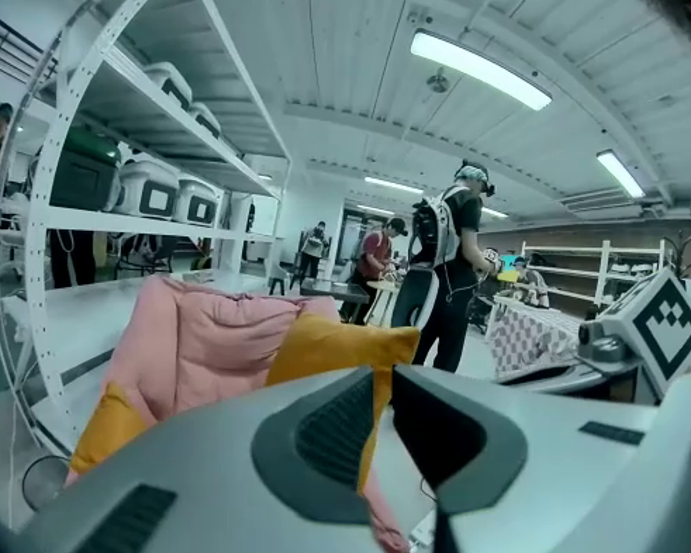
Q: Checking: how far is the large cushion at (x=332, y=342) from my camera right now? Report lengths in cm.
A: 38.1 centimetres
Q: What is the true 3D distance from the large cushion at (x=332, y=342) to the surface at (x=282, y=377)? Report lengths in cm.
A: 15.7 centimetres
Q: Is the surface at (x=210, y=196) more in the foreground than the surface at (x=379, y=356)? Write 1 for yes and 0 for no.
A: 0
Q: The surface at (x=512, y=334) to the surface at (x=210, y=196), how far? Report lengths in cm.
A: 240.8 centimetres
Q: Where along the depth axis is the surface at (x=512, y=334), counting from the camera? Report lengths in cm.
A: 139.7 centimetres
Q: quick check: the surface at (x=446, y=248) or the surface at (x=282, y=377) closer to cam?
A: the surface at (x=282, y=377)
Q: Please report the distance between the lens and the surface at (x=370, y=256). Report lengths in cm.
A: 237.9 centimetres
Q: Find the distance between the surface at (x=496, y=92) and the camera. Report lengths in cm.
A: 127.8 centimetres
